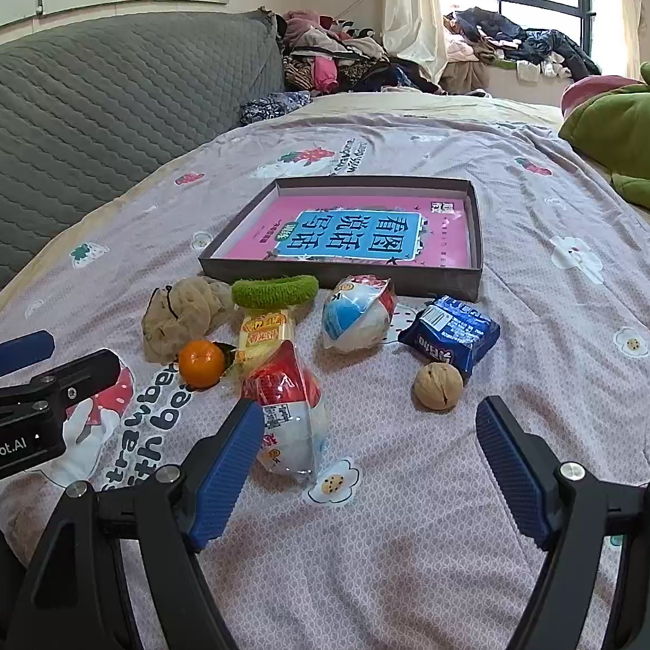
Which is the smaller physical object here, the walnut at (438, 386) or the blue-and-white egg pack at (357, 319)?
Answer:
the walnut
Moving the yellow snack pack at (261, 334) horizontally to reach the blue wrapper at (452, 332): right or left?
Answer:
right
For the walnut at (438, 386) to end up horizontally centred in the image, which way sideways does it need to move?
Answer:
left
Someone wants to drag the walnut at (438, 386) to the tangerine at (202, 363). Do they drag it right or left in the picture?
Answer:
left
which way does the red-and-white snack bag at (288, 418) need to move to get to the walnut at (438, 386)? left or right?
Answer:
right
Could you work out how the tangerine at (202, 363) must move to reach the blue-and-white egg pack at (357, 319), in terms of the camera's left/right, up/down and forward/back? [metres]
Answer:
0.119 m to the right; 0.034 m up; 0.004 m back
